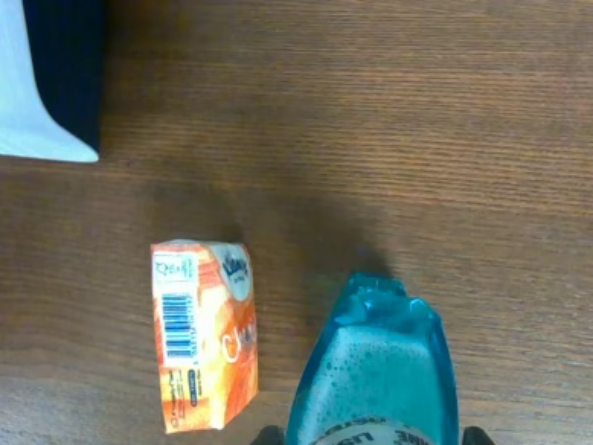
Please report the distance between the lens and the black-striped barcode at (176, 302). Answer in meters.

Roughly 0.191m

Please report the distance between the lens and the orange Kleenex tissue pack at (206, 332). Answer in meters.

Roughly 0.192m

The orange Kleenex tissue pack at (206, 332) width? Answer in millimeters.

Roughly 41mm

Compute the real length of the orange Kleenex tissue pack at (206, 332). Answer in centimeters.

Roughly 7.2cm

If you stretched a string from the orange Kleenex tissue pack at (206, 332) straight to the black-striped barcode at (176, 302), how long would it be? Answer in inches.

Roughly 0.7in

